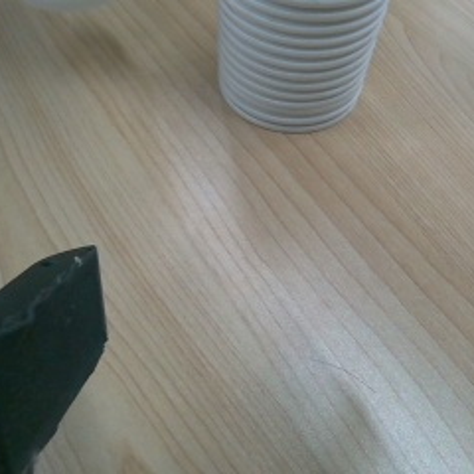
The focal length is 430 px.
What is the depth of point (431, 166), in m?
0.200
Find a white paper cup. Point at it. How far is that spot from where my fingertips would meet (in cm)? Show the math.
Where the fingertips would meet: at (297, 261), depth ≈ 11.2 cm
White paper cup: at (295, 44), depth ≈ 16.5 cm
Forward = object depth - fingertip depth = 16.5 - 11.2 = 5.3 cm
Right of the fingertips ≈ 0.3 cm
Down from the fingertips ≈ -8.0 cm
Straight-line distance = sqrt(forward^2 + right^2 + down^2) = sqrt(5.3^2 + 0.3^2 + (-8.0)^2) = 9.6 cm
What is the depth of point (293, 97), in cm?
18.8
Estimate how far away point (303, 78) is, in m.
0.179
